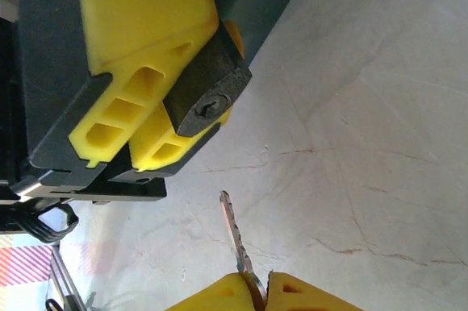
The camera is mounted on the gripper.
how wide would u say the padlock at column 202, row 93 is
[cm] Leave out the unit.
1.9
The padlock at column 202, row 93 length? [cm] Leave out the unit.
3.2
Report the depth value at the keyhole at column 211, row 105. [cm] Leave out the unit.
10.2
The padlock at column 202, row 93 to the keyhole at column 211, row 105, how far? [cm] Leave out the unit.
0.7
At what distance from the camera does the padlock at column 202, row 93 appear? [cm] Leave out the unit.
9.6
